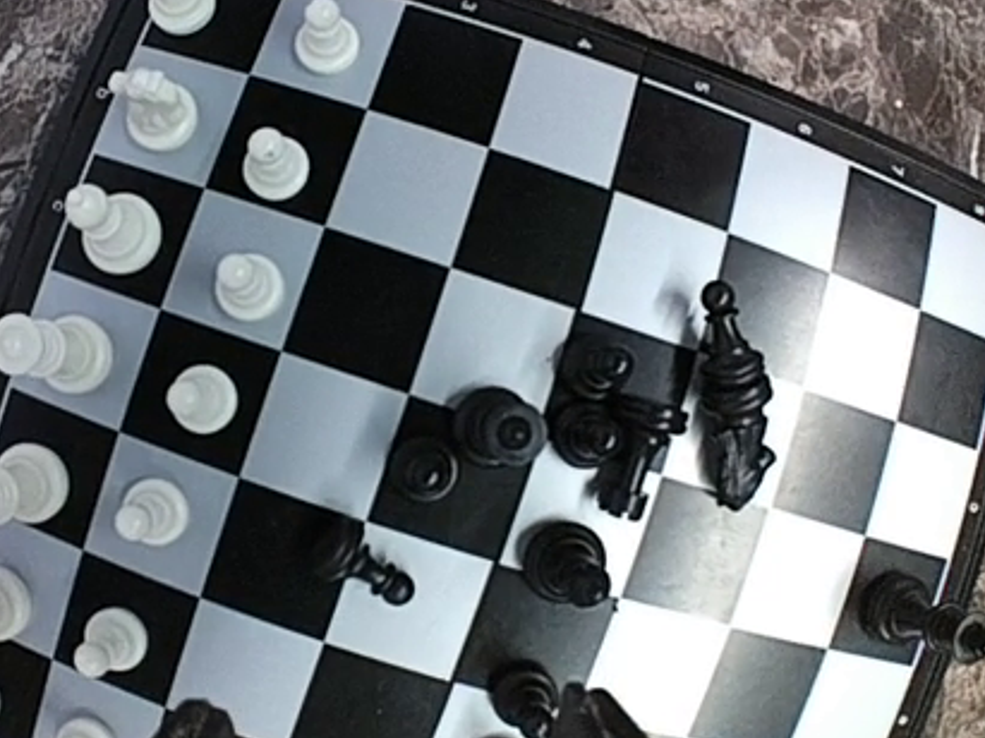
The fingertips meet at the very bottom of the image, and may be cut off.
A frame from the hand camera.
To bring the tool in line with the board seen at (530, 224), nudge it right.
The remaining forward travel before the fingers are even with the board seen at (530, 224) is 125 millimeters.
